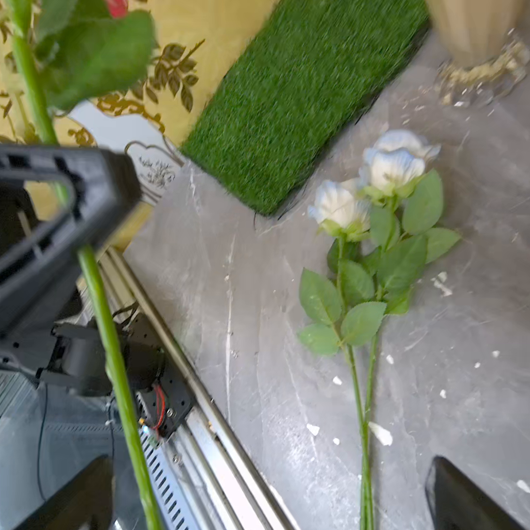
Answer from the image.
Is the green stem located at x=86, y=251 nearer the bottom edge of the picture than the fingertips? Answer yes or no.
No.
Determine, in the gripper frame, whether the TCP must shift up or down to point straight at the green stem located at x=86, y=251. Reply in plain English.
For pointing at the green stem located at x=86, y=251, the required vertical shift in the gripper frame is up.
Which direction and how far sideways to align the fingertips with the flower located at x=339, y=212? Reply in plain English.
With respect to the gripper tips, the lateral displacement of the flower located at x=339, y=212 is 8.1 centimeters to the right.
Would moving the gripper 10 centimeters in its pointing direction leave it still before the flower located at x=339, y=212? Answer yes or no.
Yes.
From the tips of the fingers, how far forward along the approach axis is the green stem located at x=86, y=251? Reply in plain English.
The forward distance from the fingertips along the approach axis to the green stem located at x=86, y=251 is 3.4 centimeters.
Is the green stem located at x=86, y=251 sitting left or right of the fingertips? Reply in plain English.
The green stem located at x=86, y=251 lies to the gripper's left.
